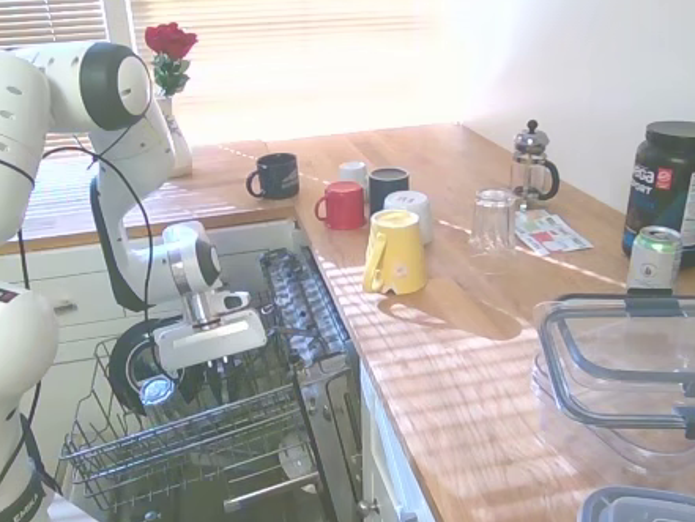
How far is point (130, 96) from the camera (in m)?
0.708
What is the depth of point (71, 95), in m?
0.700
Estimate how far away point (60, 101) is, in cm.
70.6
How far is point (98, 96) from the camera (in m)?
0.692
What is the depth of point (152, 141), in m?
0.857
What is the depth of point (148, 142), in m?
0.855
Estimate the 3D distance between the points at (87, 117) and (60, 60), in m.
0.068
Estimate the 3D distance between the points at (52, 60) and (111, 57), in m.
0.071
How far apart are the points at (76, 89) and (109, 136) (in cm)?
14.2
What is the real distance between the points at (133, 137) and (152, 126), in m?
0.030
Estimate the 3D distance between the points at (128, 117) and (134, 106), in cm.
1.5
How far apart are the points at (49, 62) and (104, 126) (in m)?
0.091
